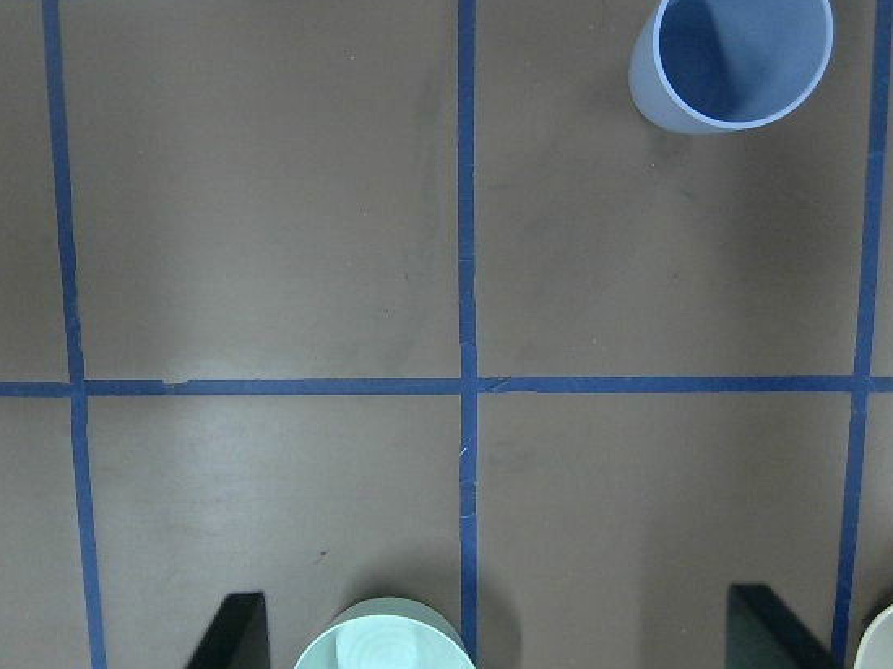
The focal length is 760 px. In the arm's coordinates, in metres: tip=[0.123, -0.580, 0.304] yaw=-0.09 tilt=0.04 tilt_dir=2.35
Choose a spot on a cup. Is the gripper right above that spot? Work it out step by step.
Cup: at (734, 44)
Spot straight below the gripper: (474, 385)
Gap right in the image ≈ 0.145 m
Gap up in the image ≈ 0.191 m
Image right, in the arm's axes = (cos(yaw), sin(yaw)) = (cos(-0.09), sin(-0.09)) = (0.996, -0.090)
Image up, in the arm's axes = (-sin(yaw), cos(yaw)) = (0.090, 0.996)
Move = gap right × image right + gap up × image up = 0.145 × (0.996, -0.090) + 0.191 × (0.090, 0.996) = (0.162, 0.177) m
Goal = tip + move = (0.123, -0.580) + (0.162, 0.177) = (0.285, -0.403) m
Distance to move = √(0.162² + 0.177²) = 0.240 m
Lined up (within 0.02 m)? 0.240 ≥ 0.02, so no
